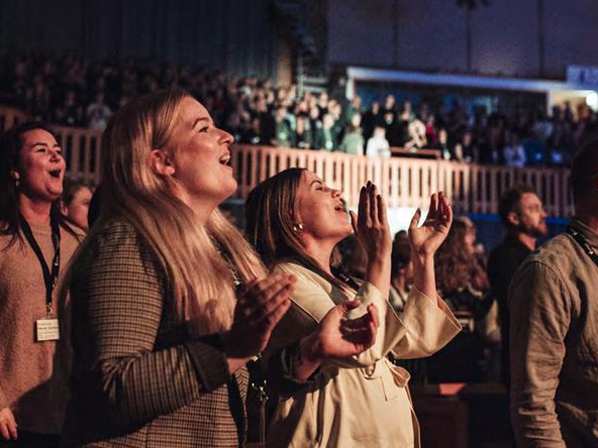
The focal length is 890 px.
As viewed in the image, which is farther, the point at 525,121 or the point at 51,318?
the point at 525,121

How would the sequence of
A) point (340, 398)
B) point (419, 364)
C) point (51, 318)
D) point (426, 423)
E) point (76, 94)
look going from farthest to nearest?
point (76, 94) → point (419, 364) → point (426, 423) → point (51, 318) → point (340, 398)

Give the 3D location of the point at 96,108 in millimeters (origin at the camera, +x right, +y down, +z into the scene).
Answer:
(-2606, -1489, 11459)

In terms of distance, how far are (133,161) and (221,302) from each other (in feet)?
1.02

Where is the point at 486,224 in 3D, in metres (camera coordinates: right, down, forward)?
(3.25, 0.01, 15.45)

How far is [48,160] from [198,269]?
3.95 ft

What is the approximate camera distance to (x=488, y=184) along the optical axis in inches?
522

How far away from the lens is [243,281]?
166 centimetres

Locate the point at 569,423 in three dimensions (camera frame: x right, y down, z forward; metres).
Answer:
(0.68, 0.50, 2.25)

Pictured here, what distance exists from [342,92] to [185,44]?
3.12 metres

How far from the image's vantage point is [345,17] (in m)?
17.8

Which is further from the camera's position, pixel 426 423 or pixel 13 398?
pixel 426 423

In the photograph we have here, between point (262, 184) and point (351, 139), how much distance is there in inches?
410

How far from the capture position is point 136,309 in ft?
4.60

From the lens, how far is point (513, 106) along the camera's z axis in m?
17.8

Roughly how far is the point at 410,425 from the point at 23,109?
9.78 m

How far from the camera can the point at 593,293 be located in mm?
2321

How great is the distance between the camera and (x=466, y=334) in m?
4.46

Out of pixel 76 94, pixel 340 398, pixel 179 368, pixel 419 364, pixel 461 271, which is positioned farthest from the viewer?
pixel 76 94

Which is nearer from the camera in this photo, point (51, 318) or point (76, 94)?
point (51, 318)

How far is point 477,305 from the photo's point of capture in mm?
4663

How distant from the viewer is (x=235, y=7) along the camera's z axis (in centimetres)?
1727

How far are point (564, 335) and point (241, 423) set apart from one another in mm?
1076
